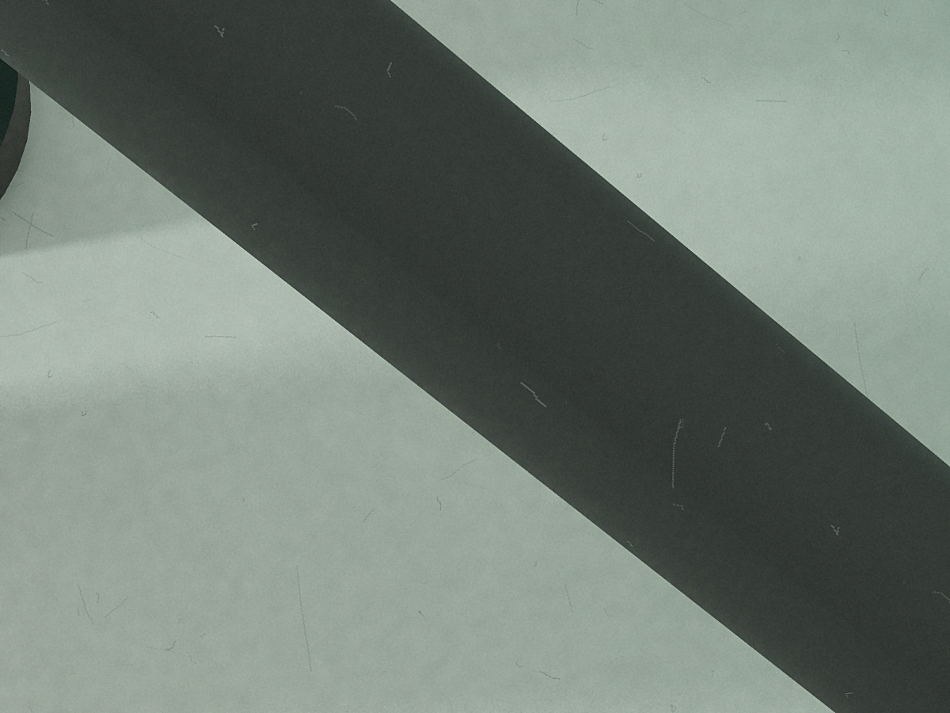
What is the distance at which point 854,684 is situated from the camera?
65.9 centimetres

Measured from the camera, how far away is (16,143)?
0.885 metres

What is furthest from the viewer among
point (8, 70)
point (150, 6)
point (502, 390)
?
point (8, 70)

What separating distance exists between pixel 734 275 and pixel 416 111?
0.300 metres

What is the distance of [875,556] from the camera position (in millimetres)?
645

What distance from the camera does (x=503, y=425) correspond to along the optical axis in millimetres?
631

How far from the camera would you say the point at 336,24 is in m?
0.600

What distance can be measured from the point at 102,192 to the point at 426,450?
0.355 feet

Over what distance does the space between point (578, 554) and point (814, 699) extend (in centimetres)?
6.9

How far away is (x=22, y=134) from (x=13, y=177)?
1.2cm

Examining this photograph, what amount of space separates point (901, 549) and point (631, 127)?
27.6 cm

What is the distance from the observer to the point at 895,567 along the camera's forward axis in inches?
25.48

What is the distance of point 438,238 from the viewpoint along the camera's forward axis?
1.995 ft

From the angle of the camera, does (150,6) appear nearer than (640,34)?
Yes

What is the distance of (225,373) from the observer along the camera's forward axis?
88.8 centimetres

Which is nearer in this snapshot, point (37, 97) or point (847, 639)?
point (847, 639)

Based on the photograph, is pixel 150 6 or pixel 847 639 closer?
pixel 150 6

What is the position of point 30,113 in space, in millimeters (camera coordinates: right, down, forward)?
(-115, -63, 899)

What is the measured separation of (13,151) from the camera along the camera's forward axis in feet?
2.904

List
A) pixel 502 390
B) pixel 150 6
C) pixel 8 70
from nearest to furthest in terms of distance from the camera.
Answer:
pixel 150 6 < pixel 502 390 < pixel 8 70

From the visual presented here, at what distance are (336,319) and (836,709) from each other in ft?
0.422

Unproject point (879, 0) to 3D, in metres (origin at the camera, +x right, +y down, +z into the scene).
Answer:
(0.106, -0.093, 0.912)

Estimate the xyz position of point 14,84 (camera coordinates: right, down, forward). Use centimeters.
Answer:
(-11.6, -6.8, 87.2)
